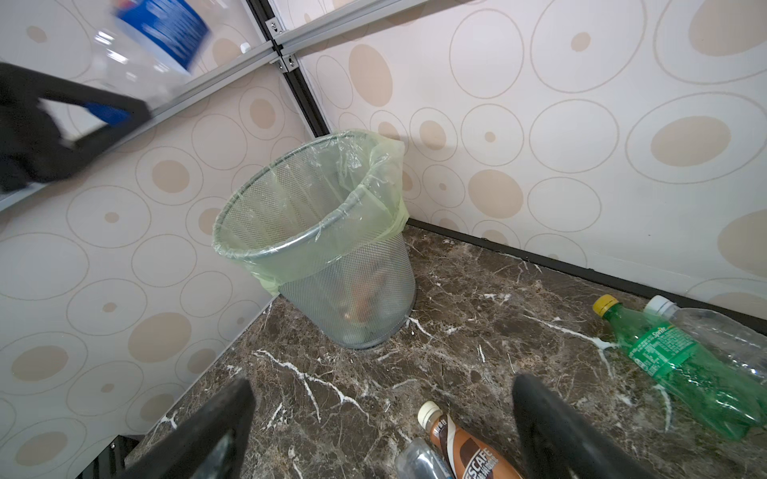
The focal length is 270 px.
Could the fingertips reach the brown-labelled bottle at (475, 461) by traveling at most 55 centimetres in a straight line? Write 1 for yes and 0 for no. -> 1
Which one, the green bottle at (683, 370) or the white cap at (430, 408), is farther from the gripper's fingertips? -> green bottle
